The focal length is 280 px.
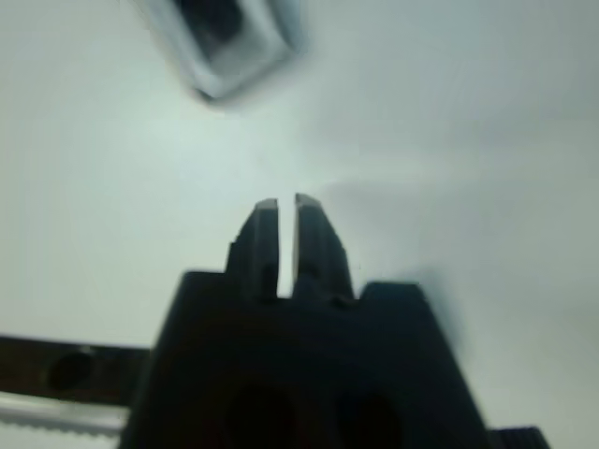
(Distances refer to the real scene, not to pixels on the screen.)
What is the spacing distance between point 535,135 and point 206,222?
0.568ft

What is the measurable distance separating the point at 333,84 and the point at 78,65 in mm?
144

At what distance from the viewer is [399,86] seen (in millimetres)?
124

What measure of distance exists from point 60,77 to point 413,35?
191mm

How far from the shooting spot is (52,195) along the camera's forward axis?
0.640 ft

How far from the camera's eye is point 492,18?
0.109m

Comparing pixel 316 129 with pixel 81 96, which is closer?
pixel 316 129

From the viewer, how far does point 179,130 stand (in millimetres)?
156

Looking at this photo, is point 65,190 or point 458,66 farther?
point 65,190

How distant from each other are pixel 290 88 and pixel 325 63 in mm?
19

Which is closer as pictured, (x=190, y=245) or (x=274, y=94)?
(x=274, y=94)

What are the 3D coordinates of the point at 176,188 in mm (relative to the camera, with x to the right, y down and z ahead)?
(-66, -23, 171)

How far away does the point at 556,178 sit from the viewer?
12.2 cm

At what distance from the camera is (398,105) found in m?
0.127

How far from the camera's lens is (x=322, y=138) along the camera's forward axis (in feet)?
0.460

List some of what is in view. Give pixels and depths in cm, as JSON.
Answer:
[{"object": "box", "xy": [225, 36], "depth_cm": 11.4}]

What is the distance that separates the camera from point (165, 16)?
11.4 centimetres

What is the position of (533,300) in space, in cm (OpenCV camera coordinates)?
(13.1, 3.9, 14.2)
